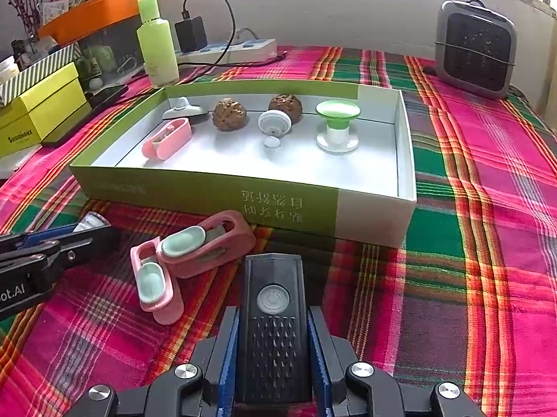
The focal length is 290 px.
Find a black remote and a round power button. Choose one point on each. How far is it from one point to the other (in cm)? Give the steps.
Black remote: pixel (273, 366), depth ~ 9.8 cm
Round power button: pixel (273, 300), depth ~ 11.3 cm
Offset across the image ~ 2.2 cm
Depth offset = 11.3 - 9.8 = 1.5 cm
Total distance = sqrt(offset across the image**2 + depth offset**2) = sqrt(2.2**2 + 1.5**2) = 2.7 cm
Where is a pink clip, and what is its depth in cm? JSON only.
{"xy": [173, 135], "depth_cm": 22.5}
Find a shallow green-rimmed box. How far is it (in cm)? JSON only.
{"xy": [359, 196], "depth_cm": 12.8}
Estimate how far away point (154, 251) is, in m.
0.148
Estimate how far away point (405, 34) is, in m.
0.428
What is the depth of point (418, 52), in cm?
44.6
